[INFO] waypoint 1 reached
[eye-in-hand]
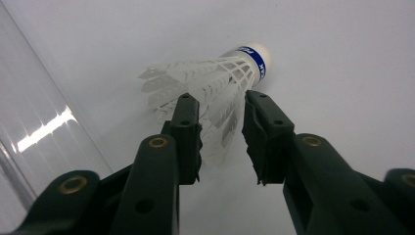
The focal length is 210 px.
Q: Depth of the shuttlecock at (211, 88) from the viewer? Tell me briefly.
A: The depth is 10.0 cm.
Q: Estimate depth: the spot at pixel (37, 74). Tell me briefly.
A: Its depth is about 13.6 cm.
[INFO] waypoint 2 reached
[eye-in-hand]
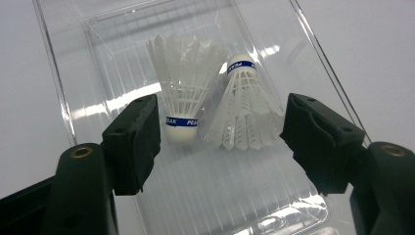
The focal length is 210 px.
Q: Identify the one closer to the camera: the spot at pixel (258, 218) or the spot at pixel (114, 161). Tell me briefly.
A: The nearer one is the spot at pixel (114, 161).
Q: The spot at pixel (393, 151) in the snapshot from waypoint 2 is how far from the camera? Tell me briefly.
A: About 7.1 cm from the camera.
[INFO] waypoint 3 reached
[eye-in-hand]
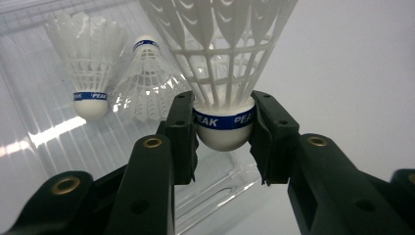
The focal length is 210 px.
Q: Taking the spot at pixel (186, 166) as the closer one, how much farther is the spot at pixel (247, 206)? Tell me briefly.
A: The spot at pixel (247, 206) is farther by 11.7 cm.
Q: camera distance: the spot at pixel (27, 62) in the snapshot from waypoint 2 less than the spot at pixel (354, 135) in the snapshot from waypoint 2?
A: No
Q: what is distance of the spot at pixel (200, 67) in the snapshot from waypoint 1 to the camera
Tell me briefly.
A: About 10.4 cm.
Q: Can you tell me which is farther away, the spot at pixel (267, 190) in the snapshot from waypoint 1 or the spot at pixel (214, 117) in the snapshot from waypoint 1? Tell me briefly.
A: Looks like the spot at pixel (267, 190) in the snapshot from waypoint 1.
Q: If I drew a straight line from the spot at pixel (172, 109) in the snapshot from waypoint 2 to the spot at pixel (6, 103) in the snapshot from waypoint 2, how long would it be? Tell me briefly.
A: approx 15.2 cm
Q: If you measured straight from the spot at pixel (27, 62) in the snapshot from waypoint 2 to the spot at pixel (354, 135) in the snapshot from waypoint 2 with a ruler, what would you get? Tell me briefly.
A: roughly 25.7 cm
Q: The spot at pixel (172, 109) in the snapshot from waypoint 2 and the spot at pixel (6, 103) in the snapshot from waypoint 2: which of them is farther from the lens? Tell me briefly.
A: Looks like the spot at pixel (6, 103) in the snapshot from waypoint 2.
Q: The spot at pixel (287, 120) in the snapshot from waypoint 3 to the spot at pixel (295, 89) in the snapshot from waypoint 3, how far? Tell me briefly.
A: Around 19.3 cm, point to point.
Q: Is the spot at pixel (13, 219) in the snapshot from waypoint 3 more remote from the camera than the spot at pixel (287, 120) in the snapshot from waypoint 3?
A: Yes
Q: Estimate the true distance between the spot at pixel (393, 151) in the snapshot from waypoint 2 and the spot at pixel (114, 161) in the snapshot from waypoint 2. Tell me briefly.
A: Around 9.6 cm, point to point.
